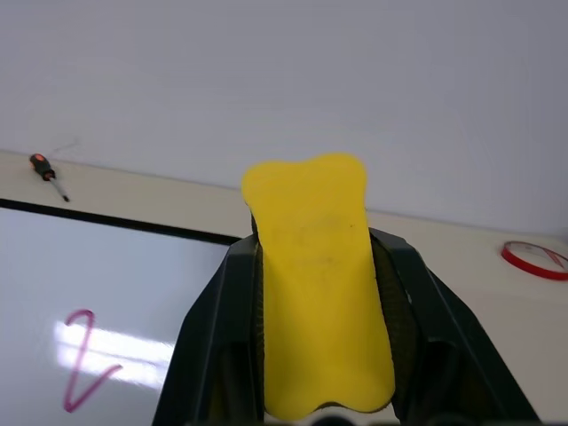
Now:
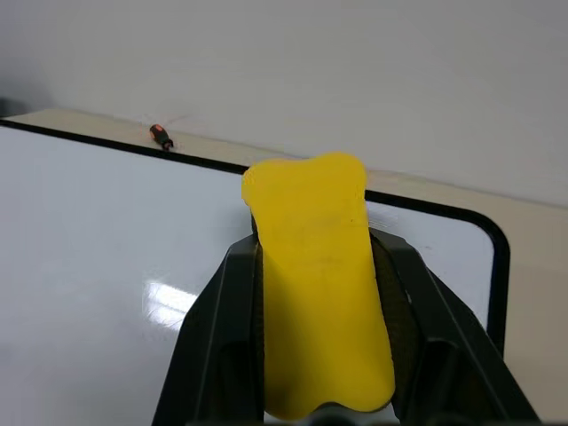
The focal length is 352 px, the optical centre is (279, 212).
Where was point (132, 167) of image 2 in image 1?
out of view
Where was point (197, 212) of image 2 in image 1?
[11, 259]
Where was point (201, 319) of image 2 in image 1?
on the gripper
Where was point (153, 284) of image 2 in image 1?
out of view
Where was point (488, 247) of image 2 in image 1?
hidden
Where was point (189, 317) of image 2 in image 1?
on the gripper
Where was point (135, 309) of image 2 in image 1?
out of view
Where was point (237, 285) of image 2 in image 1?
on the gripper
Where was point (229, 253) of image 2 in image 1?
on the gripper
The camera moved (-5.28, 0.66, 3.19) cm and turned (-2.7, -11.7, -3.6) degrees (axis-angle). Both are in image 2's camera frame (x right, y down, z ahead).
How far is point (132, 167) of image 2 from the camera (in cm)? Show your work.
In image 1: out of view, so can't triangulate
Depth by eye ≈ 16.5 cm
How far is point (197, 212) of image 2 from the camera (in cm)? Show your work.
In image 1: (11, 259)
Lens distortion: small
Corrected for the turn = (11, 259) rotated by (2.7, 11.7, 3.6) degrees = (110, 225)
Shift in x = 110 − 197 = -87 px
Pixels from centre = 110 − 279 = -169 px
Depth = (focal length × move right − pixels from centre × move ahead) / shift = (352 × (-5.28) − (-169) × 3.19) / (-87) = (-1858.56 − (-539.11)) / (-87) = -1319.45 / (-87) = 15.2 cm
